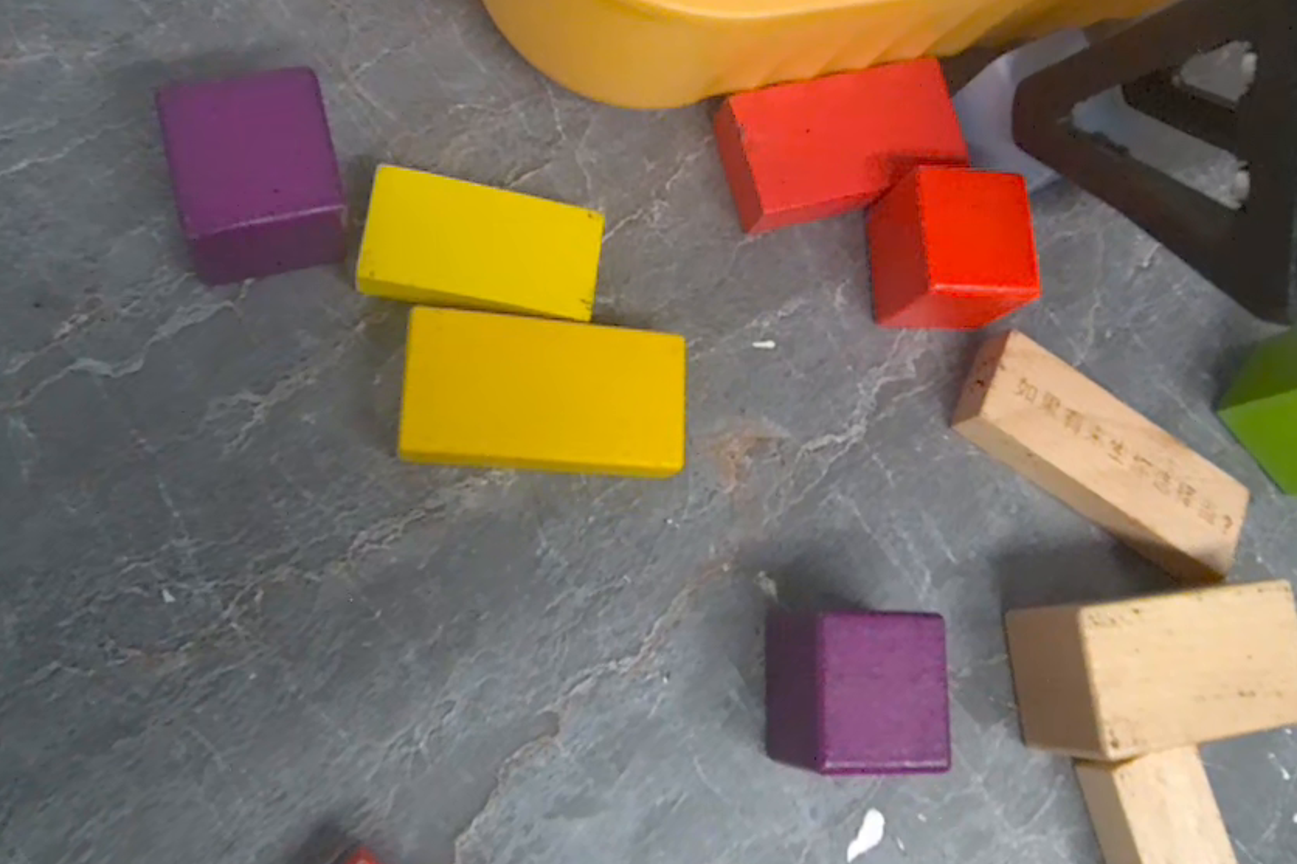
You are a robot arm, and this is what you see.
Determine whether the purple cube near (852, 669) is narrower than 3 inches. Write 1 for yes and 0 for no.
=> 1
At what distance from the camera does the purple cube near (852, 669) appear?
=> 8.1 inches.
